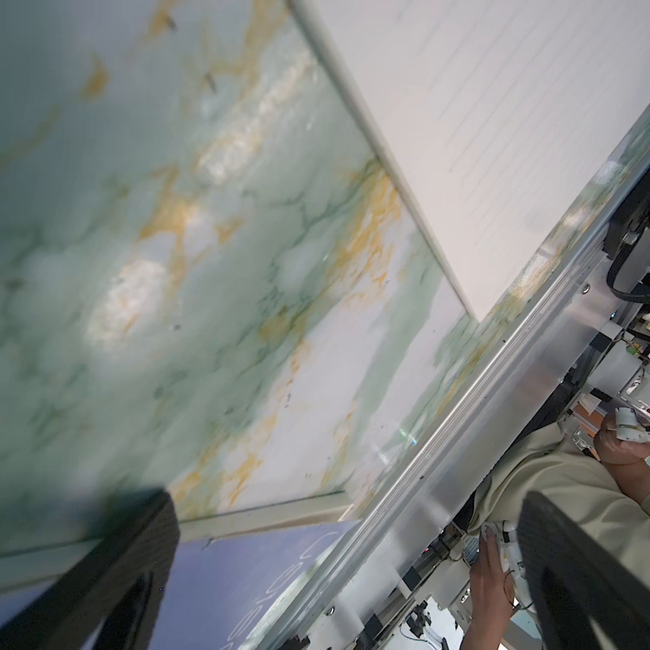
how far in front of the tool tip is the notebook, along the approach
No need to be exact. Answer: Roughly 4 cm.
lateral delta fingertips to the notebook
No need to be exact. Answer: Looks like 4 cm to the right.
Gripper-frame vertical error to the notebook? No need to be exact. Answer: Moving 9 cm up aligns it.
